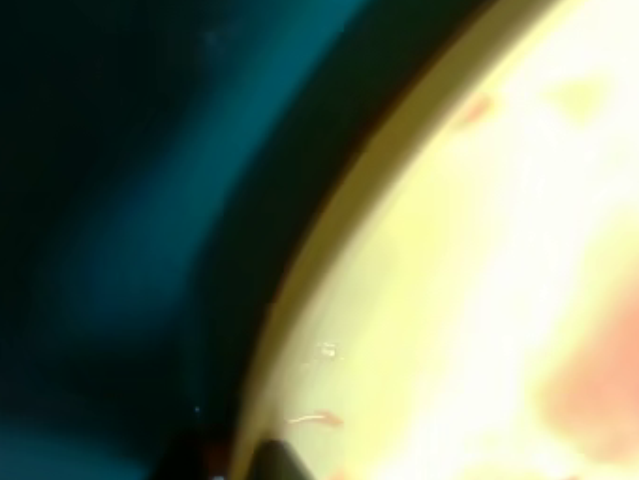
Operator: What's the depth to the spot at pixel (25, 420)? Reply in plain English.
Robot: Along the camera's viewing axis, the spot at pixel (25, 420) is 0.083 m out.
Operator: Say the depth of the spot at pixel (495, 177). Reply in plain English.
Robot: The camera is separated from the spot at pixel (495, 177) by 0.087 m.
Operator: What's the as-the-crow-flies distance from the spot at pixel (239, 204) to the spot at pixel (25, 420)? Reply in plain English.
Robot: From the spot at pixel (239, 204) to the spot at pixel (25, 420) it is 0.045 m.
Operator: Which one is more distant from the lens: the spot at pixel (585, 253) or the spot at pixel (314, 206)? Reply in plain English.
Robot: Between the spot at pixel (585, 253) and the spot at pixel (314, 206), the more distant from the lens is the spot at pixel (585, 253).
